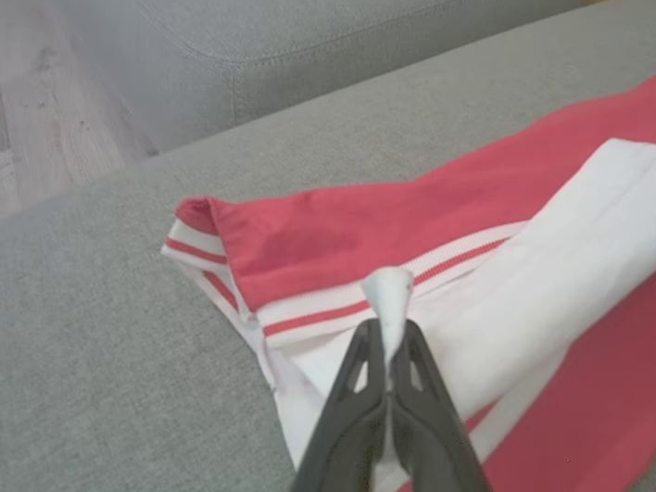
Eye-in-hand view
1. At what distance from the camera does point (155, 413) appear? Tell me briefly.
Maybe 0.161 metres.
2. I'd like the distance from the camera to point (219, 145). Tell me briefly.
0.294 metres or so.
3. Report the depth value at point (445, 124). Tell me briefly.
Maybe 0.269 metres.
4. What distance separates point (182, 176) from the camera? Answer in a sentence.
Point (182, 176) sits about 0.272 metres away.
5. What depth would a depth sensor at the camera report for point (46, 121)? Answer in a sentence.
I'd estimate 1.033 metres.
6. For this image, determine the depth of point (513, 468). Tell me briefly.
Close to 0.126 metres.
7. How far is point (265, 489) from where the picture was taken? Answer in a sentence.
The camera is 0.138 metres from point (265, 489).
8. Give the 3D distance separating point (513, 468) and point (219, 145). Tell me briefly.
About 0.244 metres.
